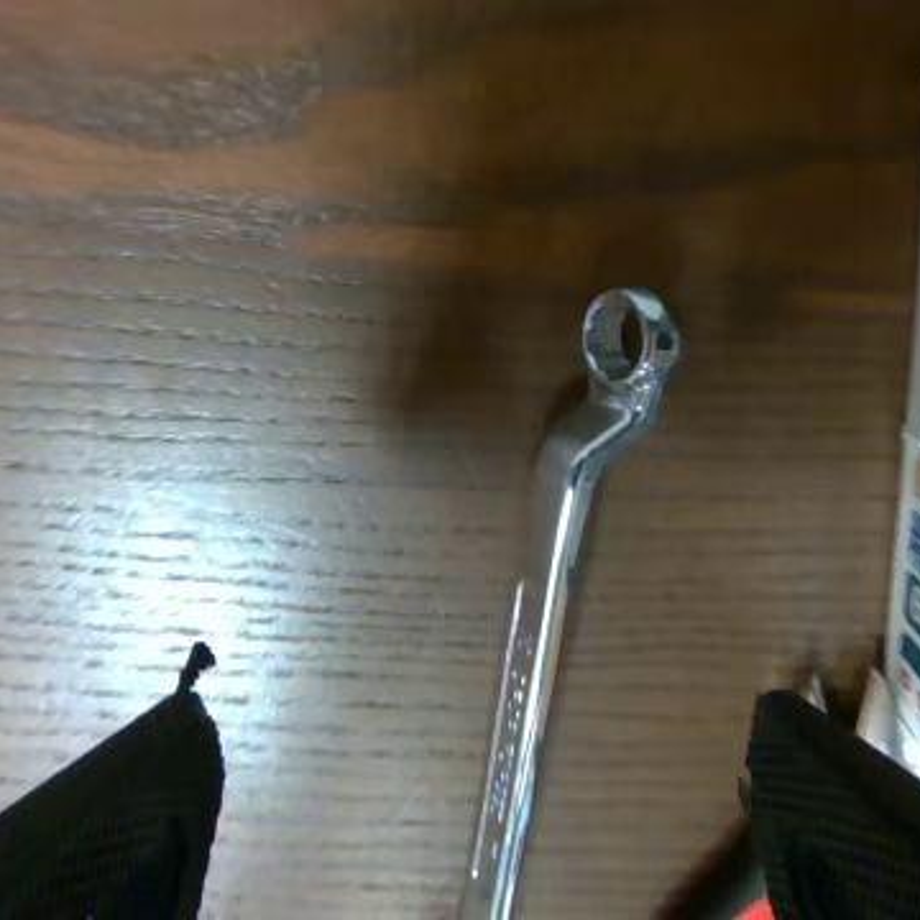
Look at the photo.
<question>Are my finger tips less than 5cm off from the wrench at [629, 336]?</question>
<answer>No</answer>
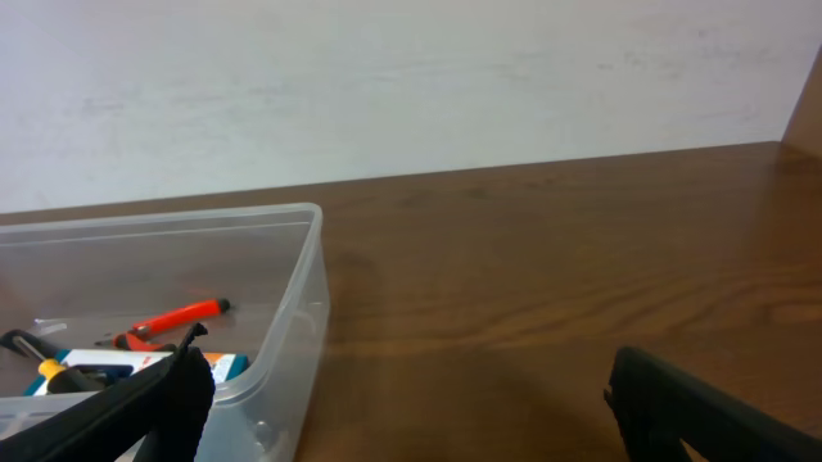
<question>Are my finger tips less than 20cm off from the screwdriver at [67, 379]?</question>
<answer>No</answer>
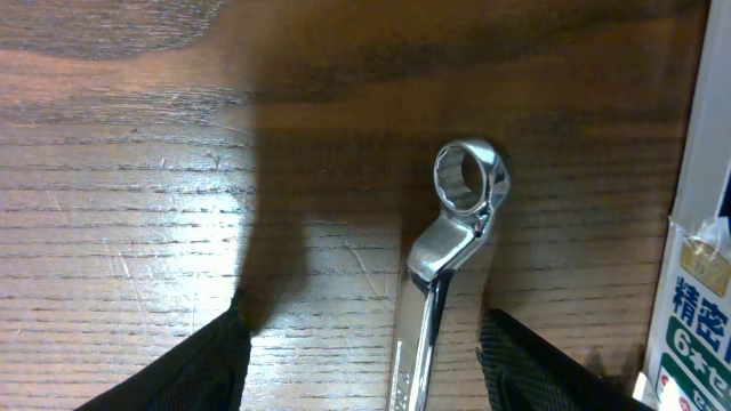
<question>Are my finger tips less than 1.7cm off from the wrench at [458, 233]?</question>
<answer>No</answer>
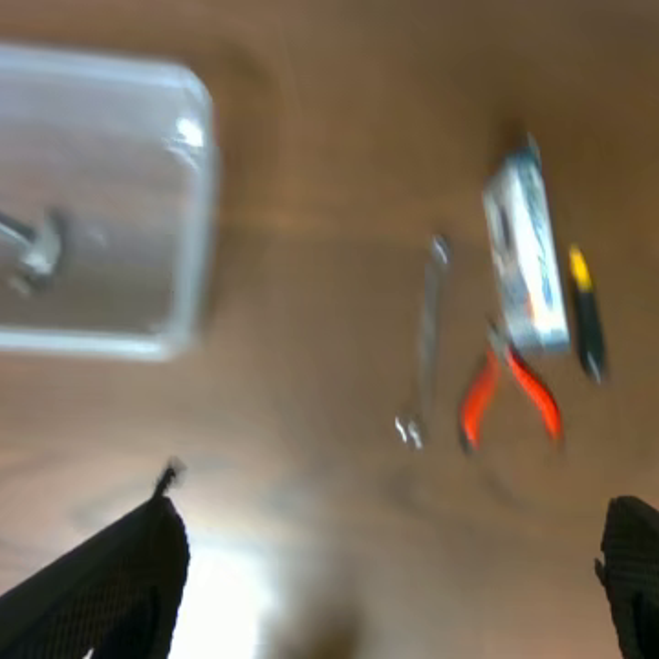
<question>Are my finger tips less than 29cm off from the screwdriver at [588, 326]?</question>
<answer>No</answer>
